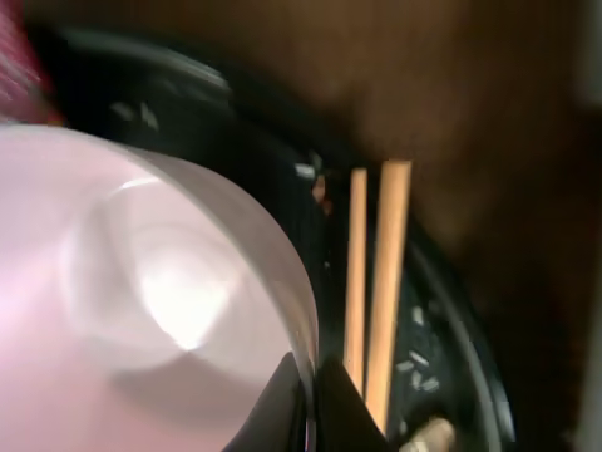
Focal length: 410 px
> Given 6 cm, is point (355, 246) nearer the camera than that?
no
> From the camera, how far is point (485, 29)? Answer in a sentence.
The scene depth at point (485, 29) is 13 cm.
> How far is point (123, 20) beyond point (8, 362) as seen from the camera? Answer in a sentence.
The range offset of point (123, 20) beyond point (8, 362) is 3 cm.
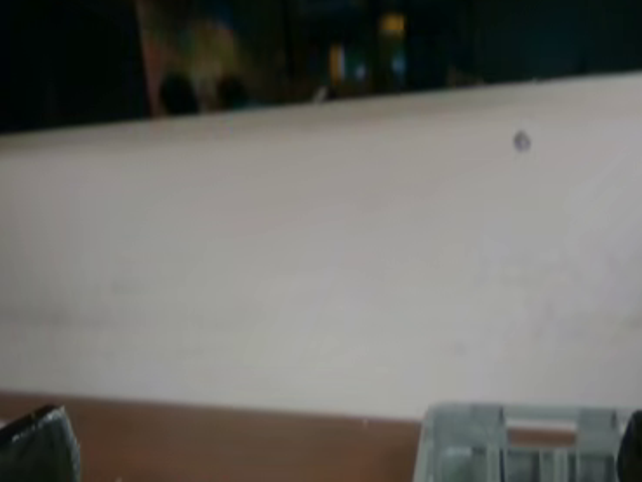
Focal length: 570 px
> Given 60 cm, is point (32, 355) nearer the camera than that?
no
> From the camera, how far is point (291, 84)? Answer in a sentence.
The scene depth at point (291, 84) is 66 cm.
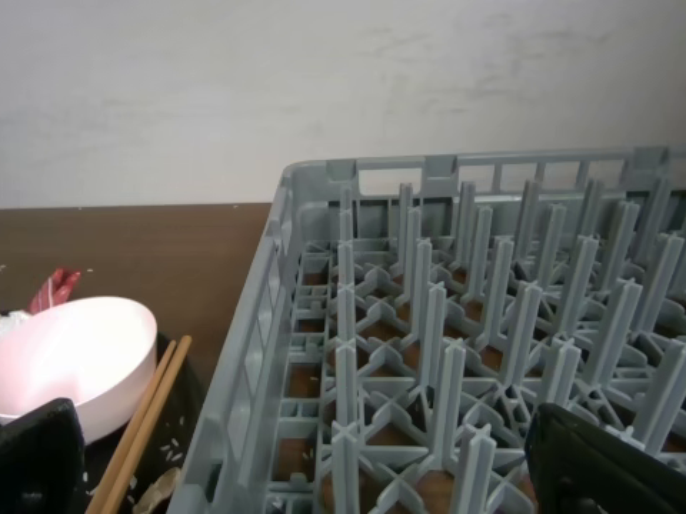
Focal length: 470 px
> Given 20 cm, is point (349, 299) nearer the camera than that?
no
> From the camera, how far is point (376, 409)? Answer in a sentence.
The scene depth at point (376, 409) is 30 cm.
